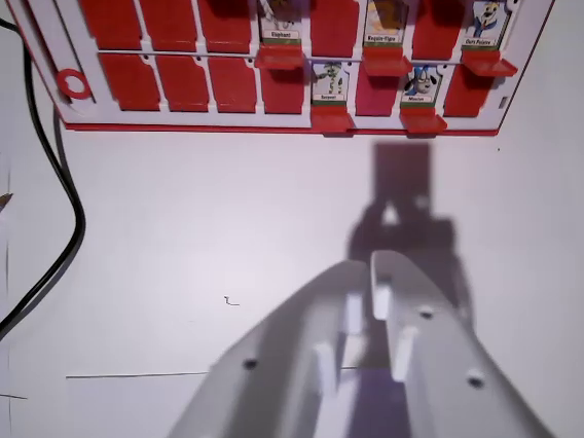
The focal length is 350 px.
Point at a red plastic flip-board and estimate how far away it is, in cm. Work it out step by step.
Position in the image: (185, 79)
Edges: (36, 64), (526, 64)
Size in pixels = 526 − 36 = 490 px
Real size ≈ 30.4 cm
Depth = focal length × real size ÷ size in pixels = 350 × 30.4 ÷ 490 = 21.7 cm
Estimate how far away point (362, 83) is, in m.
0.24
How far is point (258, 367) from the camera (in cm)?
6.2
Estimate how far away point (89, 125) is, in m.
0.25
